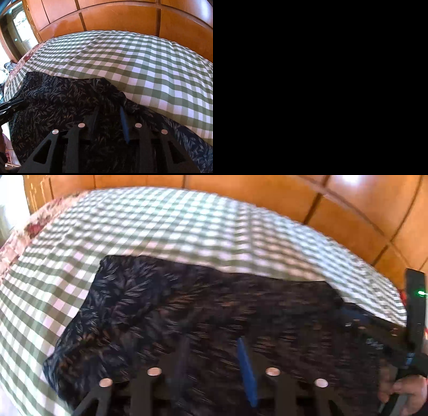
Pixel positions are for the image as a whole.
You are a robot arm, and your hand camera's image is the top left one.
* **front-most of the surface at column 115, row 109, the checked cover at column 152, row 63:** The surface at column 115, row 109.
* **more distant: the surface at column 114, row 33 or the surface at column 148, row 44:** The surface at column 114, row 33.
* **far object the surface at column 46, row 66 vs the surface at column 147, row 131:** The surface at column 46, row 66.
